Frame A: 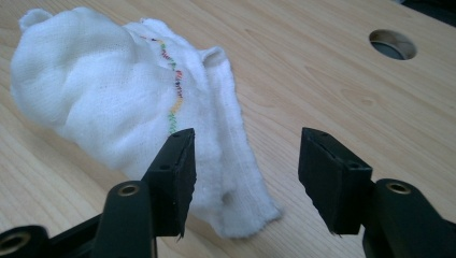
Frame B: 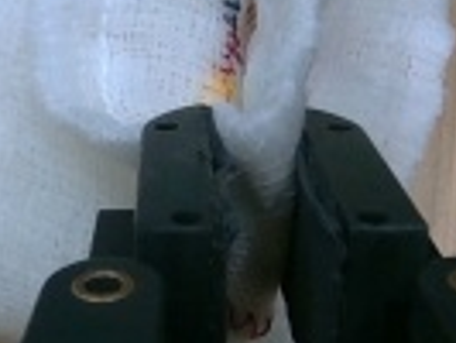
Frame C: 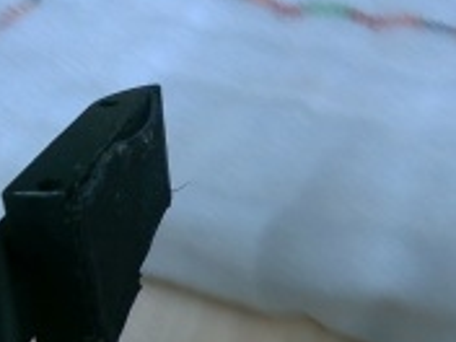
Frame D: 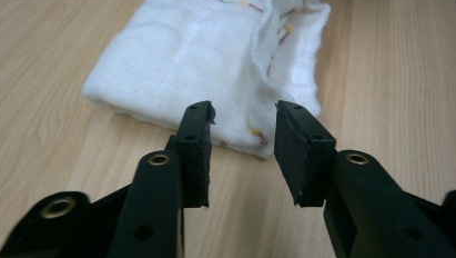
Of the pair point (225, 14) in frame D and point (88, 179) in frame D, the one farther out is point (225, 14) in frame D.
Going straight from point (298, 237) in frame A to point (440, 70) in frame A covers 9.0 inches.
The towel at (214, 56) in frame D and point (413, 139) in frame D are 5.1 inches apart.
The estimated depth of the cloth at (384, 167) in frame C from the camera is 5.9 inches.
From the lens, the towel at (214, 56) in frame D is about 6.0 inches away.
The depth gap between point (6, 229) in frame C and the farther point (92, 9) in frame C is 4.7 inches.
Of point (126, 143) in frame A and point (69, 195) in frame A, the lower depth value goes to point (126, 143) in frame A.
